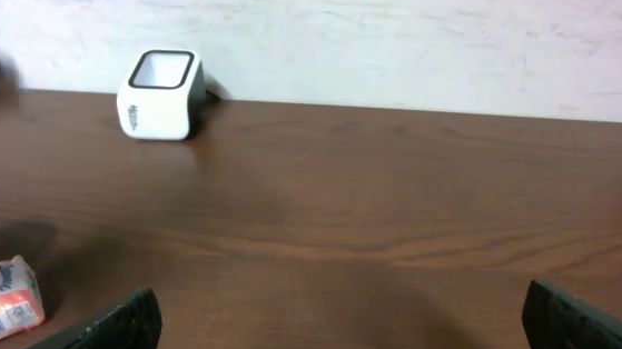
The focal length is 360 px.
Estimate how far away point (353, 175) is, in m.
0.420
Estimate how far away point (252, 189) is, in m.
0.391
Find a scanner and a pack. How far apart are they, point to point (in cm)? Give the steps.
Scanner: at (161, 93), depth: about 43.6 cm
Pack: at (7, 299), depth: about 23.5 cm
Gap across the image: about 18.7 cm
Depth gap = 43.6 - 23.5 = 20.1 cm
Straight-line distance = sqrt(gap across the image^2 + depth gap^2) = sqrt(18.7^2 + 20.1^2) = 27.5 cm
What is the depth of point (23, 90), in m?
0.583
